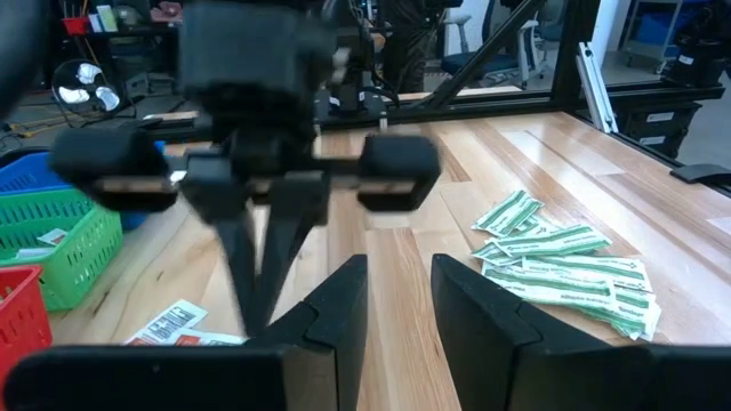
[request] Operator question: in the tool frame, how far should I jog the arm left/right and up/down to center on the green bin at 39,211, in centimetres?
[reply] 31.1cm to the left and 6.1cm down
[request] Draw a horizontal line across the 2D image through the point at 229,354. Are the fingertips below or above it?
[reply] above
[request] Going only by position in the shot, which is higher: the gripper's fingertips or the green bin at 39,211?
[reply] the green bin at 39,211
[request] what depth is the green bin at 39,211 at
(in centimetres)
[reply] 33.4cm
